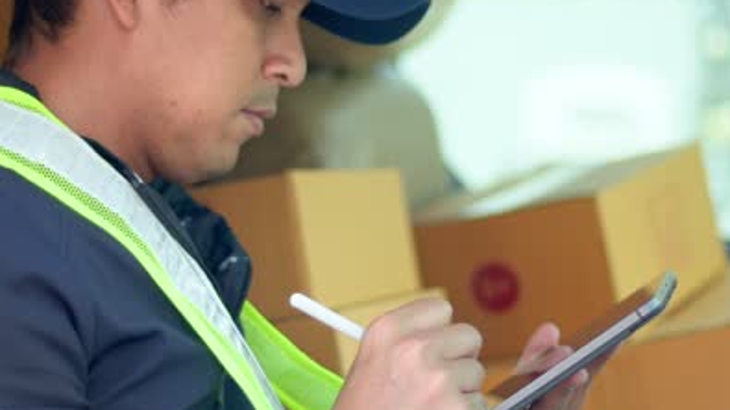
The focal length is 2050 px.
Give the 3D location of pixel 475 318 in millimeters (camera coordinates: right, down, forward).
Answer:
(164, 168, 3037)

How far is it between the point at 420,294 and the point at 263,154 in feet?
1.16

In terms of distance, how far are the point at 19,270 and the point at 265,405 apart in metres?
0.22

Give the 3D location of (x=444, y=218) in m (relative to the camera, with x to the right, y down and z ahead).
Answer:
(0.12, 0.02, 3.08)

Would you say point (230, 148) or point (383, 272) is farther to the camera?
point (383, 272)

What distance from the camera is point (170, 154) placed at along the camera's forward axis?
1.61m

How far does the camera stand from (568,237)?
9.56 ft

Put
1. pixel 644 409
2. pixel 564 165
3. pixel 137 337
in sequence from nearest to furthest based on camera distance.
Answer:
pixel 137 337 → pixel 644 409 → pixel 564 165

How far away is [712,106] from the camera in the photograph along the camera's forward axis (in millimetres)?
8577

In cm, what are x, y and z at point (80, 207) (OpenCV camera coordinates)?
(-20, 0, 142)

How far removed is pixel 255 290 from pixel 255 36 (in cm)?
105

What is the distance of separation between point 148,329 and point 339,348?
1122 mm

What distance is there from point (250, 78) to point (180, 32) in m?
0.07

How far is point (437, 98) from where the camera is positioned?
3.65 meters

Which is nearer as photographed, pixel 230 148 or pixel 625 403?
pixel 230 148

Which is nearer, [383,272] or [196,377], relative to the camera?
[196,377]

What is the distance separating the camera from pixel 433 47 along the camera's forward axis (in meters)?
3.68

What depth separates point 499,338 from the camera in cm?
300

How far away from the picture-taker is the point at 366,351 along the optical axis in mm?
1410

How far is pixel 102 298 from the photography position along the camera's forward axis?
1.39 m

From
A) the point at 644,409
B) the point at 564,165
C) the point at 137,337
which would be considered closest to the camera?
the point at 137,337

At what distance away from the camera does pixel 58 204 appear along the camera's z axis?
1425 mm

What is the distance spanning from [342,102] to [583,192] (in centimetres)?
47
